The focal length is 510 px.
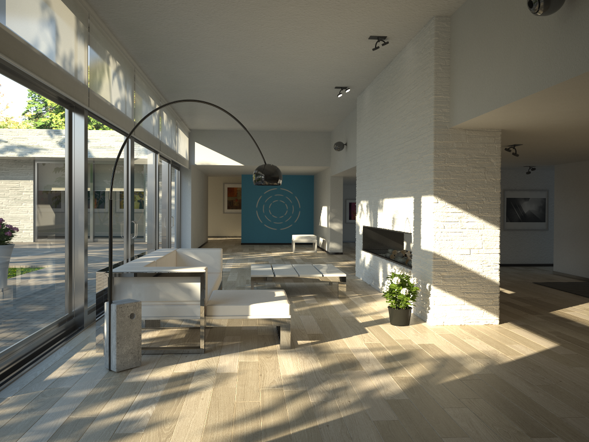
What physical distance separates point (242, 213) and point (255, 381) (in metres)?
12.7

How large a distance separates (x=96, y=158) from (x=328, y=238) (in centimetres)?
836

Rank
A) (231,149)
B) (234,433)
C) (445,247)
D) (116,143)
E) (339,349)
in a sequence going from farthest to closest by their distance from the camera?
(231,149) > (116,143) > (445,247) > (339,349) > (234,433)

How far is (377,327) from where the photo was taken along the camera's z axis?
4965 millimetres

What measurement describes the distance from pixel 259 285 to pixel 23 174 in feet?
14.0

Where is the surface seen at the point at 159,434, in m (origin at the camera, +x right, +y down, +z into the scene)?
(-0.69, 1.12, 2.59)

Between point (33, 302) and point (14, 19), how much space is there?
6.83 ft

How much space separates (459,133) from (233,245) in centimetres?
1132

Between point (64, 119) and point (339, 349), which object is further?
point (64, 119)

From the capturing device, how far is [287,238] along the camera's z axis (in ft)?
52.8

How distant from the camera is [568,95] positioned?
357cm

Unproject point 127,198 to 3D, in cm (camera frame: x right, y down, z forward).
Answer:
(-216, -20, 662)

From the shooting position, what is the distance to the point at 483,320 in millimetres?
5099

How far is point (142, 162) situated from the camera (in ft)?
24.7

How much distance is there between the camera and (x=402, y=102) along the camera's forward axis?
6.05m

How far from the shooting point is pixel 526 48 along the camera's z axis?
3617mm

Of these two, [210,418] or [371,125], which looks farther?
[371,125]

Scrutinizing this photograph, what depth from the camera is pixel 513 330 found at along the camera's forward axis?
488 cm

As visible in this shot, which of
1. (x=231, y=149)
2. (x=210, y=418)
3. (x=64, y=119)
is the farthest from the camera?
(x=231, y=149)

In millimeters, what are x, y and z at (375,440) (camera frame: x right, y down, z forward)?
(402, 1124, 2536)

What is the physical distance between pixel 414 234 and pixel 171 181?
23.4 feet

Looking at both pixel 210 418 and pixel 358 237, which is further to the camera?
pixel 358 237

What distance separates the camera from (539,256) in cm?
1037
